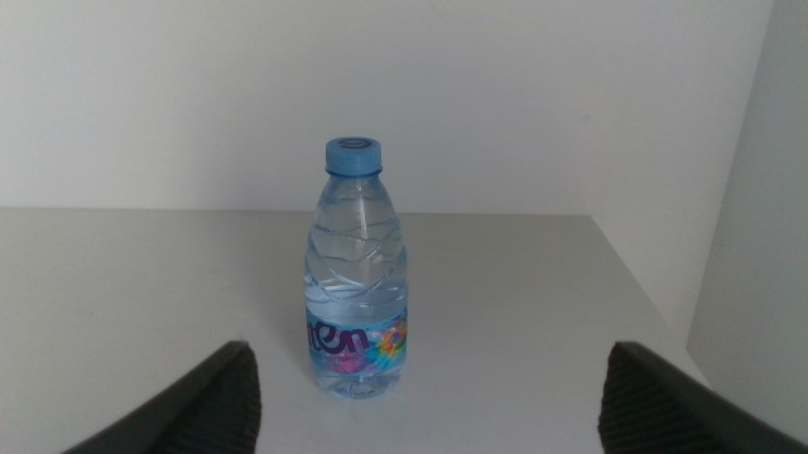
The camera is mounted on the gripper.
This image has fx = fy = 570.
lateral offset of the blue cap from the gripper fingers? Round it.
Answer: left 4 cm
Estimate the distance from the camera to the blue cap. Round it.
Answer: 32 cm
